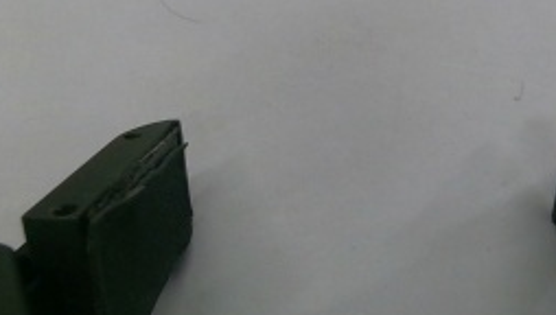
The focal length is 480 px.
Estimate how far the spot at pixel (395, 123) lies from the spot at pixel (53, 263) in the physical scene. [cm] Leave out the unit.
7.7
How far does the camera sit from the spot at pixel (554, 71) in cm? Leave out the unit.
11.3
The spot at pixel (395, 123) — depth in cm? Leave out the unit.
11.2
